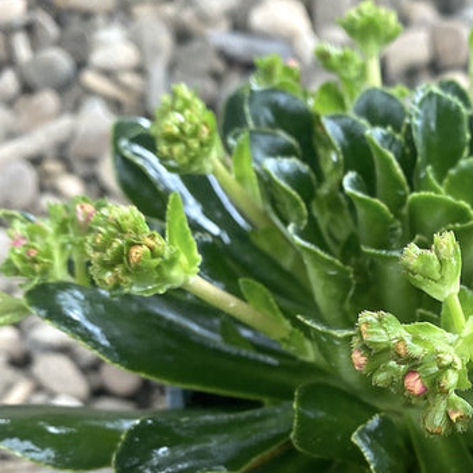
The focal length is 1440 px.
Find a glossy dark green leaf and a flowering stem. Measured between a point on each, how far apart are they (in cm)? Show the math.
Glossy dark green leaf: at (170, 340), depth ≈ 35.3 cm
Flowering stem: at (237, 309), depth ≈ 32.7 cm
Difference in the image plane ≈ 2.1 cm
Depth difference = 35.3 − 32.7 = 2.6 cm
Distance = √(difference in the image plane² + depth difference²) = √(2.1² + 2.6²) = 3.3 cm
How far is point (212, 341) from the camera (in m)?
0.361
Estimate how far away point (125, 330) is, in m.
0.343
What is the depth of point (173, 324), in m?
0.358
